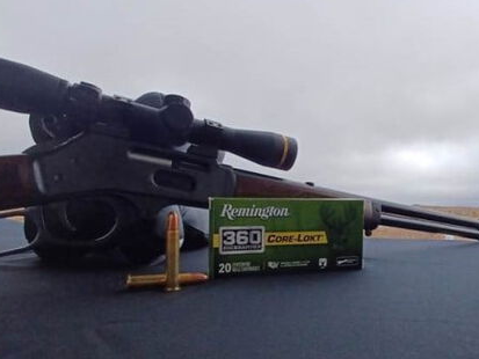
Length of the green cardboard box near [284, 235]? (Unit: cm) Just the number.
13.2
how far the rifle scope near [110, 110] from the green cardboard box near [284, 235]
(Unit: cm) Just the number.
17.9
